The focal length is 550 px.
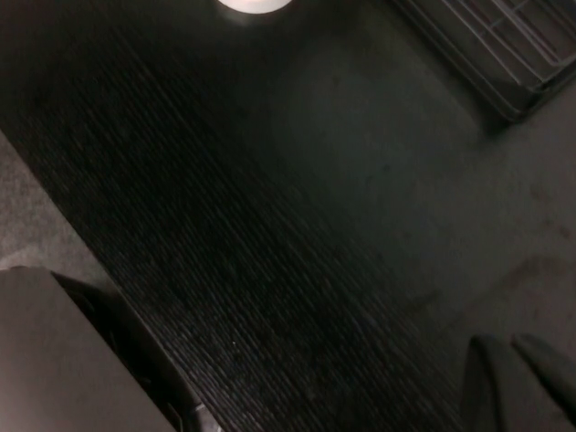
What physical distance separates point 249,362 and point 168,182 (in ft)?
0.518

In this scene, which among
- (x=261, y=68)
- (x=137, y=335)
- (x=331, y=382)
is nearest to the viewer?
(x=331, y=382)

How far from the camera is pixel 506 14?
524 mm

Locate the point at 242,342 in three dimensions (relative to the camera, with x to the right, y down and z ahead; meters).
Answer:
(-0.035, 0.097, 0.424)

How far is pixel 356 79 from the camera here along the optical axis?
496 millimetres

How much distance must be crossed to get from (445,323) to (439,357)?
0.027 metres

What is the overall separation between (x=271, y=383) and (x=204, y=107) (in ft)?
0.764

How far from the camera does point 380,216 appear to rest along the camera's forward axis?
463 millimetres

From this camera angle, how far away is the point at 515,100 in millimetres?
490

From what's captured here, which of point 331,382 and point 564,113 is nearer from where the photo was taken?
point 331,382

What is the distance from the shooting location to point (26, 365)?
1.014 meters

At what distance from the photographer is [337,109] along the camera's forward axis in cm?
48.6

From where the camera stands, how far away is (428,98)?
1.638 ft

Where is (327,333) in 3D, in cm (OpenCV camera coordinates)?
(3.1, 9.2, 43.2)

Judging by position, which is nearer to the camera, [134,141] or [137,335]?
[134,141]

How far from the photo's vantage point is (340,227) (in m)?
0.457

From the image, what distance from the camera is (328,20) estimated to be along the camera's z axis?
50.8 cm

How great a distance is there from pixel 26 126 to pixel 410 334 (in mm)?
351

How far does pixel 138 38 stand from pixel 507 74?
0.322 metres

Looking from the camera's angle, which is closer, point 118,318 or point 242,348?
point 242,348

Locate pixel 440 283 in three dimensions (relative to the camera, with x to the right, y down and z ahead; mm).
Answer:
(125, 55, 454)

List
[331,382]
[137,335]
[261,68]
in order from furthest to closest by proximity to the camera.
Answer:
[137,335] → [261,68] → [331,382]

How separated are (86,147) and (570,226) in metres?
0.412
